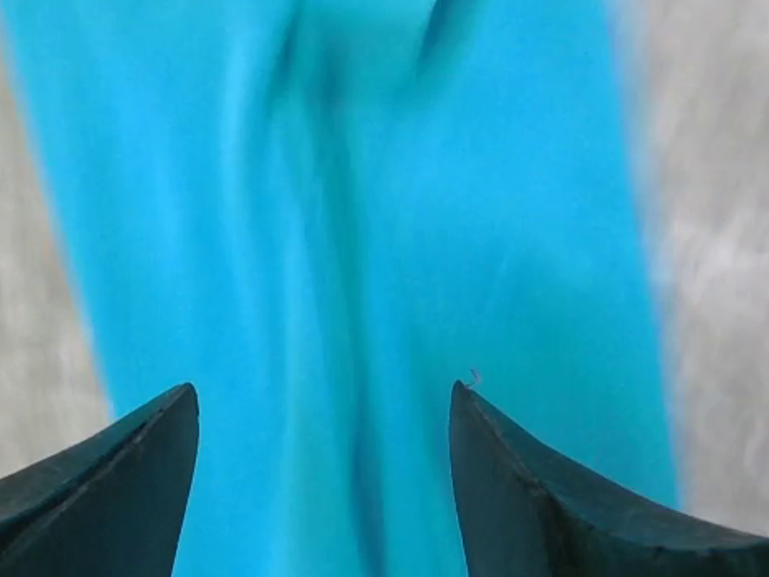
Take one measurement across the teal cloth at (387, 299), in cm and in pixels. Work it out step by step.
Actual size ≈ 22.1 cm
Edge pixels: (96, 346), (644, 258)
Apparent size = √((644 − 96)² + (346 − 258)²) = 555 px
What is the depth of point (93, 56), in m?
0.24
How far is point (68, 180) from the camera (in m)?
0.26
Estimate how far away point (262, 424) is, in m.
0.27
